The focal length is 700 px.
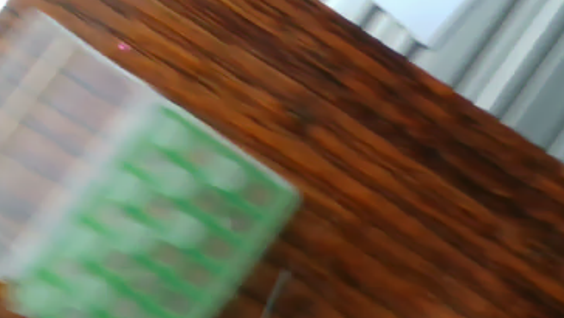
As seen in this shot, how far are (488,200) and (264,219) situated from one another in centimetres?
19.6

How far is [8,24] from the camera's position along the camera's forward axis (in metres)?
0.521

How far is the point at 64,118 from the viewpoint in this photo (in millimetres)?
446

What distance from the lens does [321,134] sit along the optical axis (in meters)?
0.496

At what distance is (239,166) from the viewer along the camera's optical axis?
369mm

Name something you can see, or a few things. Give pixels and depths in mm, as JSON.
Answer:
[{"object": "taller holder", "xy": [106, 250], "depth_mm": 363}]

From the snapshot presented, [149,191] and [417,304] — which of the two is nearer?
[149,191]

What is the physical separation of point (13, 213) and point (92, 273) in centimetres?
11.2

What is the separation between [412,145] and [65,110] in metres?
0.228

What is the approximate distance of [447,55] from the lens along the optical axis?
49.3 centimetres

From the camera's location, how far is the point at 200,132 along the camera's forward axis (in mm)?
371

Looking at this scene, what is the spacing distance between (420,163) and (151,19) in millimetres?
217

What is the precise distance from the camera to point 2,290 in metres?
0.509

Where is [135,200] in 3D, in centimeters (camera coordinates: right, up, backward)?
(-7.3, -2.1, -36.4)

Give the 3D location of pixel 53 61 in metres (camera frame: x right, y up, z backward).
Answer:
(-0.129, 0.056, -0.420)

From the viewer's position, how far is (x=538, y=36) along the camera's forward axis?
0.489 m

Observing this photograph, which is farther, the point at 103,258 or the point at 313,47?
the point at 313,47
